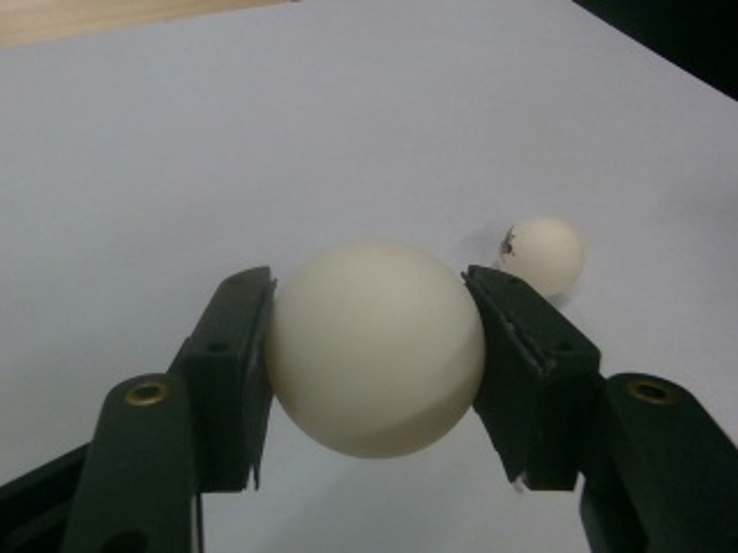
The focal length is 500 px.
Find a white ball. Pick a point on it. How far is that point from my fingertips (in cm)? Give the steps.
Where the fingertips would meet: at (363, 309), depth ≈ 11.4 cm
White ball: at (543, 247), depth ≈ 23.2 cm
Forward = object depth - fingertip depth = 23.2 - 11.4 = 11.8 cm
Right of the fingertips ≈ 9.4 cm
Down from the fingertips ≈ -2.1 cm
Distance = √(forward² + right² + down²) = √(11.8² + 9.4² + (-2.1)²) = 15.2 cm
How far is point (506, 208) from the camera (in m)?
0.296
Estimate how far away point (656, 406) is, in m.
0.062
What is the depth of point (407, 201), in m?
0.284
